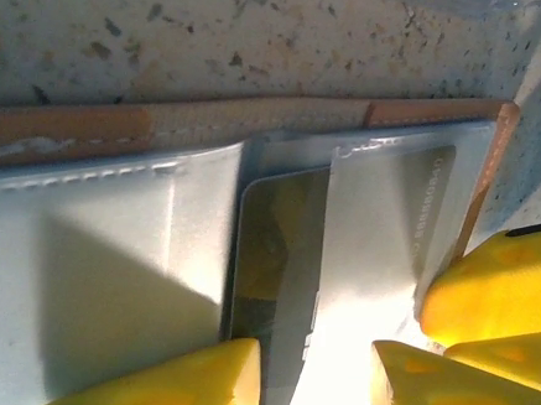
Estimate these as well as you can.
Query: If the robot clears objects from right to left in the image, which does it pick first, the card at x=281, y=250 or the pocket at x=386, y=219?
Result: The pocket
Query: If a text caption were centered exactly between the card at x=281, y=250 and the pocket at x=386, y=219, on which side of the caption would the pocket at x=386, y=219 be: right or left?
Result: Right
